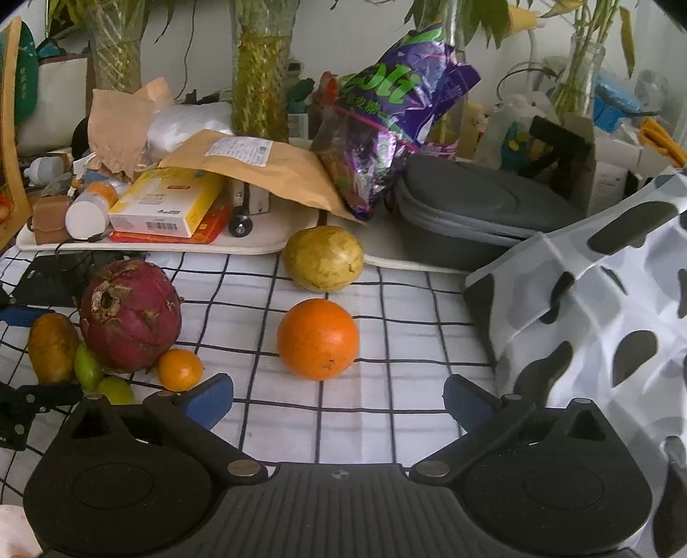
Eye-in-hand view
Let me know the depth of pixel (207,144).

27.9 centimeters.

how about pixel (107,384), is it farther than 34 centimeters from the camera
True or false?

False.

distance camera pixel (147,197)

29.3 centimeters.

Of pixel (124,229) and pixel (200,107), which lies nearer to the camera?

Pixel (124,229).

